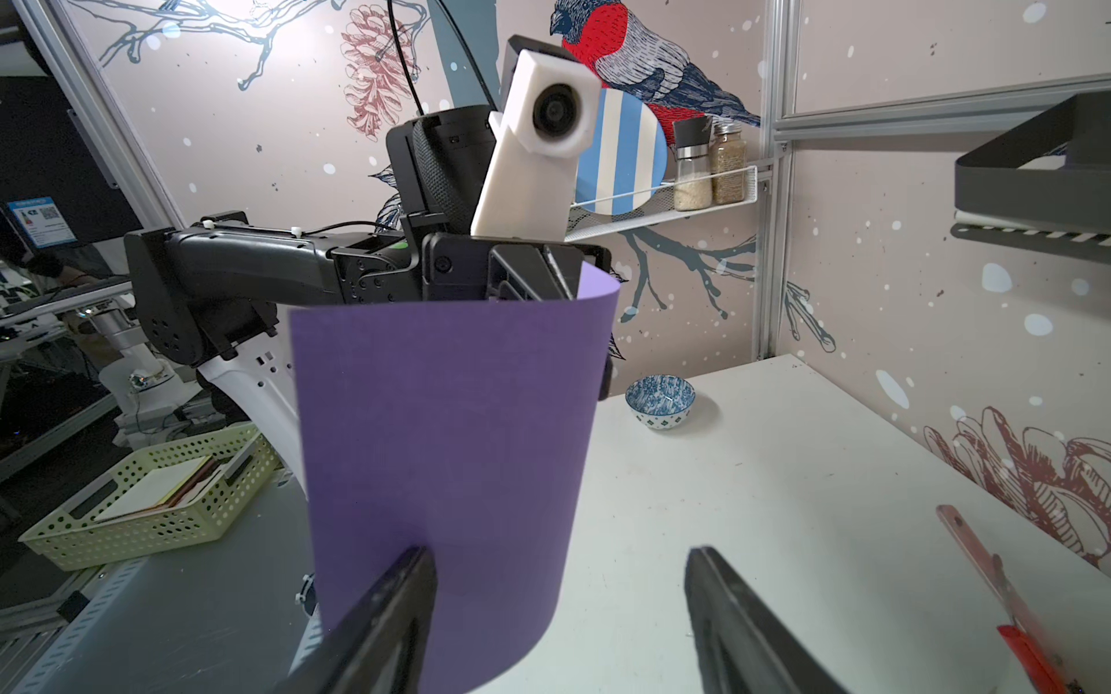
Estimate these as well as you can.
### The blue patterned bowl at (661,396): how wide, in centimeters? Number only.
11.6

